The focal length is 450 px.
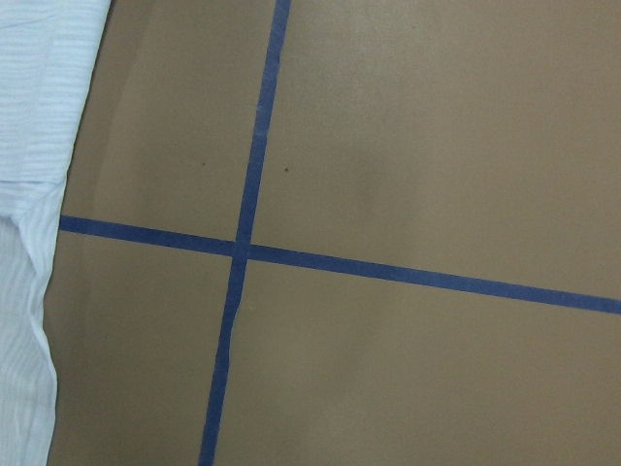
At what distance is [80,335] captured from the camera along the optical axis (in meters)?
0.285

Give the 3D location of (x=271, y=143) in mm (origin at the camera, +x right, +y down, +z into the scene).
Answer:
(-27, -58, 296)

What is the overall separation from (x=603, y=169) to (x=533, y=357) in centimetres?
14.0

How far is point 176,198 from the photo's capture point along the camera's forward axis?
11.46 inches

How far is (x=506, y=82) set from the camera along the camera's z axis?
308 mm

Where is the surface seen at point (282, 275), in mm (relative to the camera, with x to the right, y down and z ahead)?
(-19, 29, 295)

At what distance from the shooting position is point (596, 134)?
12.30 inches

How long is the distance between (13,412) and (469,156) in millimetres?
336

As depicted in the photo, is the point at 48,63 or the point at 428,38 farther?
the point at 428,38

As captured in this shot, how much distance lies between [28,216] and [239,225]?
126 millimetres

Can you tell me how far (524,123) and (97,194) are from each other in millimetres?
289

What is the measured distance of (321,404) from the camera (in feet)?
0.966

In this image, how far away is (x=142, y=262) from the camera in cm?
28.9

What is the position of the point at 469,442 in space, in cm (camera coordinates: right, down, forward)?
(10.6, 14.2, 30.3)

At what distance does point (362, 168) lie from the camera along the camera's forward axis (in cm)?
30.0

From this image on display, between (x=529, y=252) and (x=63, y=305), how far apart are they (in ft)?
1.014

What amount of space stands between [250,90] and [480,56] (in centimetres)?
15.9

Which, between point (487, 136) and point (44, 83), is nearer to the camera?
point (44, 83)

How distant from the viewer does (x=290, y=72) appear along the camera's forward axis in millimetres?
298

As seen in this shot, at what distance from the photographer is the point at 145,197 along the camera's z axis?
0.290m
